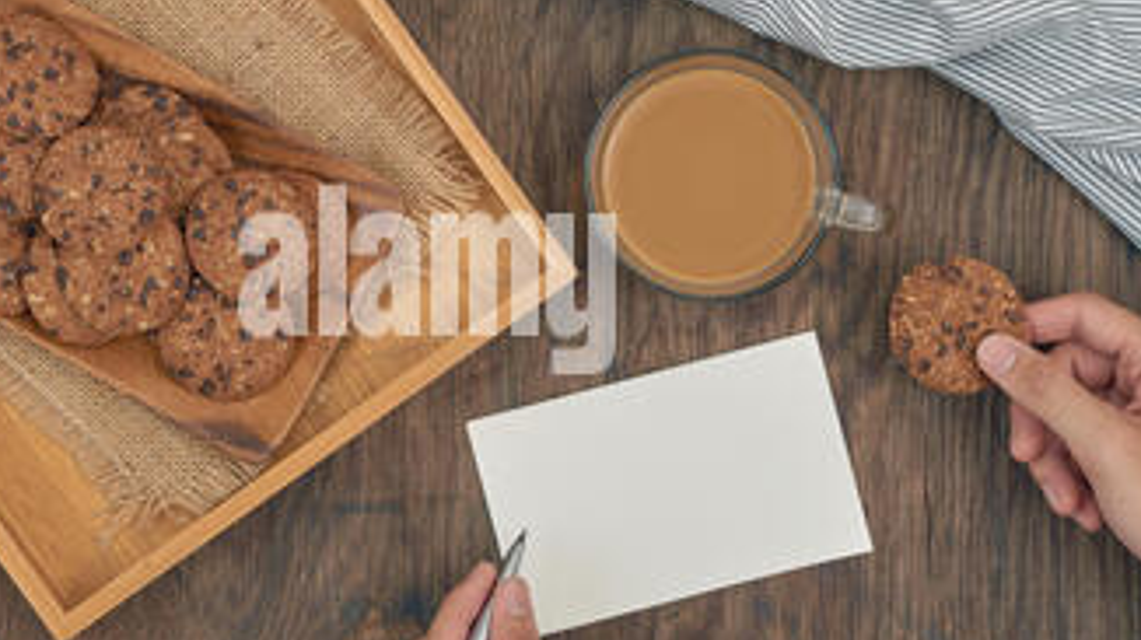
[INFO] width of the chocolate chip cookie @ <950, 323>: 55 mm
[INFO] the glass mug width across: 123 mm
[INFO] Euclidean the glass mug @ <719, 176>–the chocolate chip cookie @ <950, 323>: 110 mm
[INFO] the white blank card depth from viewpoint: 675 mm
